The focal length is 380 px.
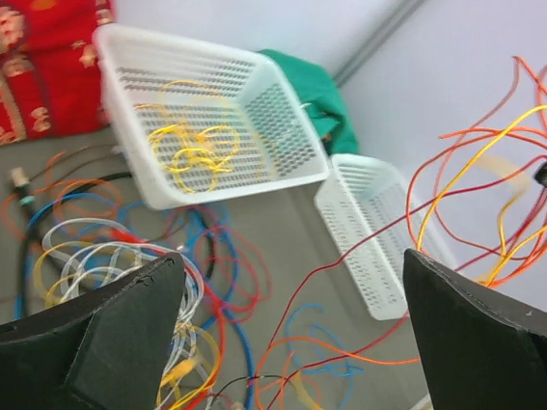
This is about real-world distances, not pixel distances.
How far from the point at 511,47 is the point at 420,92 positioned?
192 millimetres

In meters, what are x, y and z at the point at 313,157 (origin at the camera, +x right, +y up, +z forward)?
(0.073, 0.086, 0.688)

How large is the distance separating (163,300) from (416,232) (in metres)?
0.798

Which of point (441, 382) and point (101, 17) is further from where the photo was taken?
point (101, 17)

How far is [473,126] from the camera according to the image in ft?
2.519

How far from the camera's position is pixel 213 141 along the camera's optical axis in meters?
0.663

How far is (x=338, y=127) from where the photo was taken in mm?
836

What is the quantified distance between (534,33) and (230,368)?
0.790 metres

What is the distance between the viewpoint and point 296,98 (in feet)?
2.332

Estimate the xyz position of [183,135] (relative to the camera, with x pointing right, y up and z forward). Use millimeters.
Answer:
(-146, 113, 623)

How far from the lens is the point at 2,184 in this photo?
0.432m

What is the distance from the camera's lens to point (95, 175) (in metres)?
0.510

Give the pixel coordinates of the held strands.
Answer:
(531, 115)

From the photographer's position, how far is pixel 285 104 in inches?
28.02

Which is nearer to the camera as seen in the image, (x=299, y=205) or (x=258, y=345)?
(x=258, y=345)

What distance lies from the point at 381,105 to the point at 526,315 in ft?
2.956

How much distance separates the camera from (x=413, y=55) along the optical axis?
0.852 meters

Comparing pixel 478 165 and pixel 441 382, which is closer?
pixel 441 382
